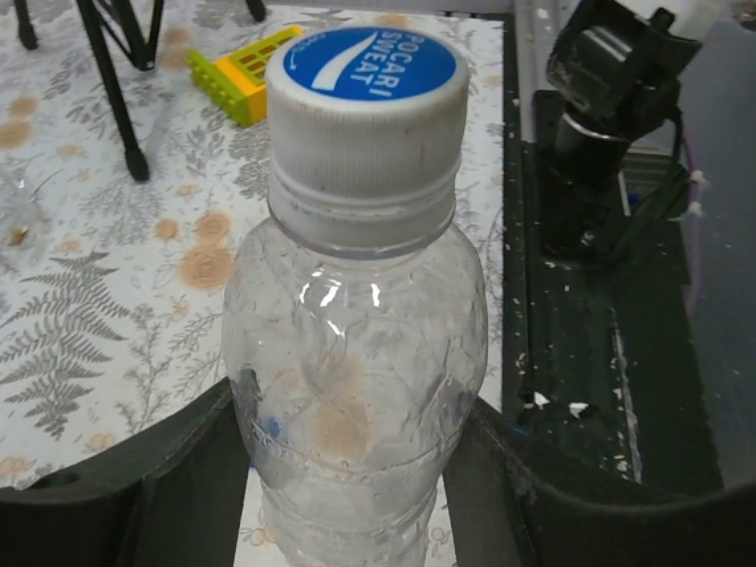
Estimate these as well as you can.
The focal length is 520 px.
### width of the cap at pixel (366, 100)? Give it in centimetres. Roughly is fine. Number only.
3

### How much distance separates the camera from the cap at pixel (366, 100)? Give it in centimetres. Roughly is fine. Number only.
7

